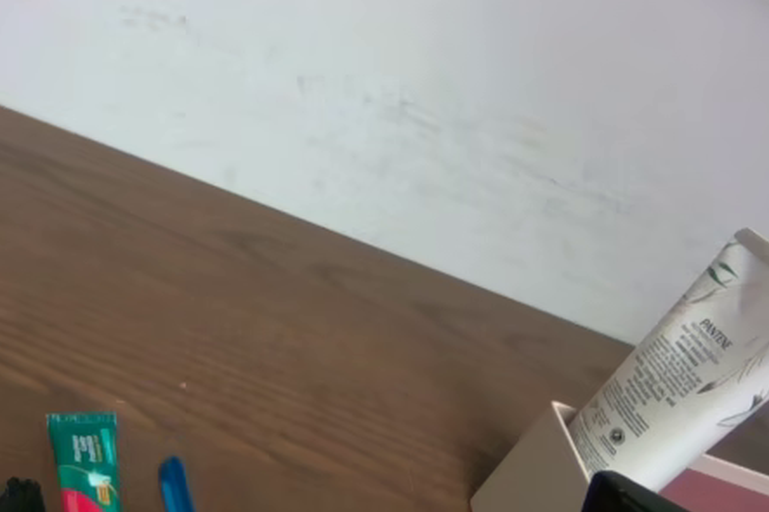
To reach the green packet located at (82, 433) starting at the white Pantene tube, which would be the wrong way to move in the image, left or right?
right
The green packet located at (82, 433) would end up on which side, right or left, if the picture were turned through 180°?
right
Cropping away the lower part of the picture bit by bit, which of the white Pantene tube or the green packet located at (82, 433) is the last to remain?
the white Pantene tube
